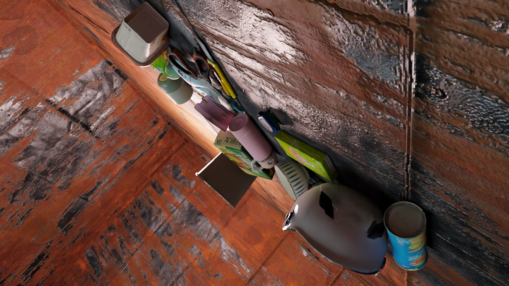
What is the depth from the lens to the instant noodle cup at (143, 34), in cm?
87.4
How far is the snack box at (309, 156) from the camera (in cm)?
85.5
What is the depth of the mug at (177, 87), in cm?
124.1
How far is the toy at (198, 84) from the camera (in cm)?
97.2
